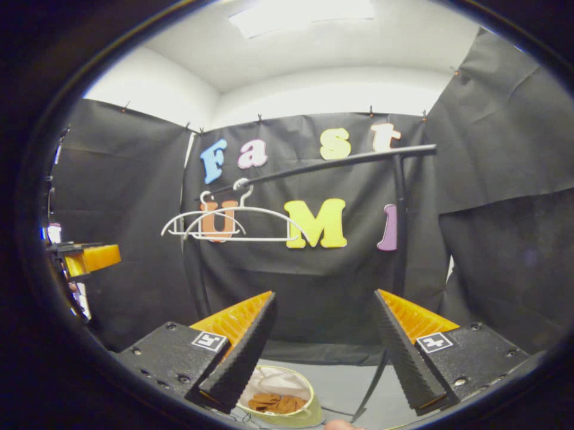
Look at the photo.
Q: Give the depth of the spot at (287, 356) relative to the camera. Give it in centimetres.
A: About 108 cm.
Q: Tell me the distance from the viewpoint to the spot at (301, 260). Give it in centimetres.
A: About 110 cm.
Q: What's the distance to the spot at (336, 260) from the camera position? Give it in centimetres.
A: About 104 cm.
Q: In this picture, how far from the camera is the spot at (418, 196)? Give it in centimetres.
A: About 90 cm.
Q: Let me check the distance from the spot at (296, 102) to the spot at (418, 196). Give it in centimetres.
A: About 161 cm.
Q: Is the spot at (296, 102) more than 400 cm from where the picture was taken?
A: No.
